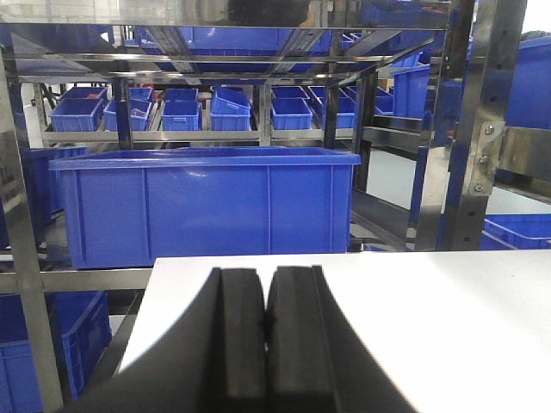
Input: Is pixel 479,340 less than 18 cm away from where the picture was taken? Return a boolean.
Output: False
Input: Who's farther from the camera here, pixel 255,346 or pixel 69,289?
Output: Pixel 69,289.
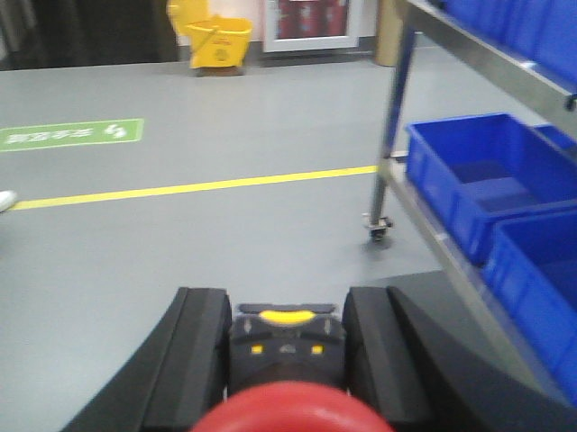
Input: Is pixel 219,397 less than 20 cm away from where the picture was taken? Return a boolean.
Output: True
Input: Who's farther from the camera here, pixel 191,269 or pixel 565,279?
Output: Pixel 191,269.
